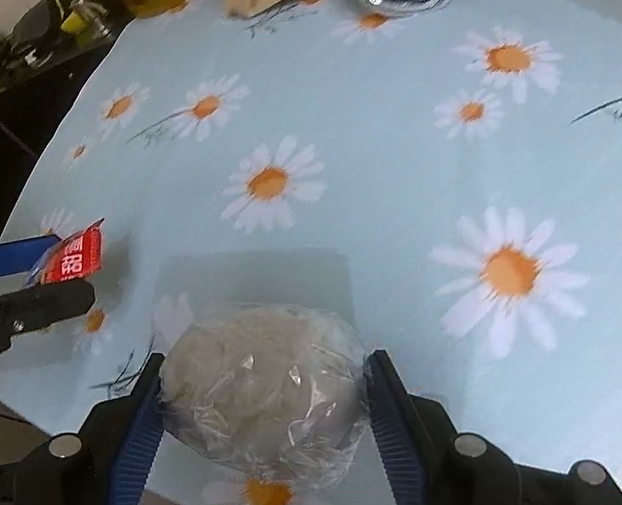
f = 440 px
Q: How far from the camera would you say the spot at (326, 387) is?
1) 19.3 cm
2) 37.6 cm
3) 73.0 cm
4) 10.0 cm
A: 4)
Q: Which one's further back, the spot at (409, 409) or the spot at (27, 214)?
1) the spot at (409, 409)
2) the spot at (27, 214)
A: 2)
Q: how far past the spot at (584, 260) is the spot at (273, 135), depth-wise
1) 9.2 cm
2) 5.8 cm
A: 1)
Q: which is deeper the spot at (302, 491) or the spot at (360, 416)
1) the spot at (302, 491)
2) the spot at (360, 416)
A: 1)
